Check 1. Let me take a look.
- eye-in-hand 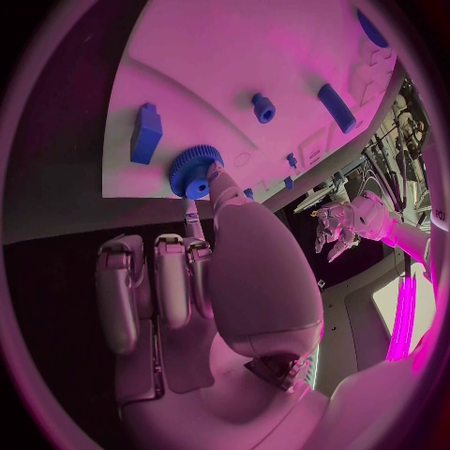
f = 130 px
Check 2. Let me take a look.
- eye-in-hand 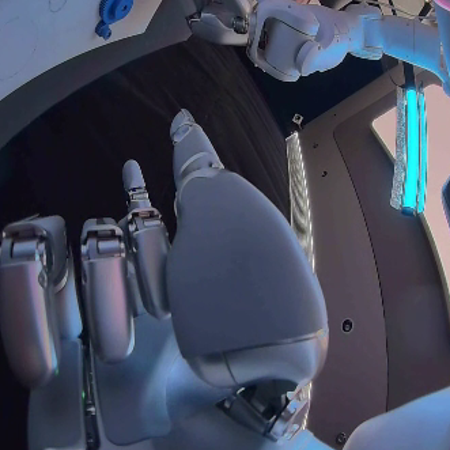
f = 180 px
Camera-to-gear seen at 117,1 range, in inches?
5.4 inches
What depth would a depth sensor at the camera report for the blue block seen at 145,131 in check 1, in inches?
2.0 inches
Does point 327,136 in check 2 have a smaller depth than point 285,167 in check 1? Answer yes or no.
no
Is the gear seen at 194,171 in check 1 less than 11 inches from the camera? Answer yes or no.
yes
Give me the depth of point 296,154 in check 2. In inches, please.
93.4 inches
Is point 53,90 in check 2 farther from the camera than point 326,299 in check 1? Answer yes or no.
no
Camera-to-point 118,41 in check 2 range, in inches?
9.8 inches
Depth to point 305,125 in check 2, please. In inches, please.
100.9 inches
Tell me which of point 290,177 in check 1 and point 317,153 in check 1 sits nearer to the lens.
point 317,153 in check 1
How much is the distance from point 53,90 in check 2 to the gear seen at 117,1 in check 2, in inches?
6.2 inches
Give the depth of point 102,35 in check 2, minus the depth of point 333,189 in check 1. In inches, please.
-39.4 inches
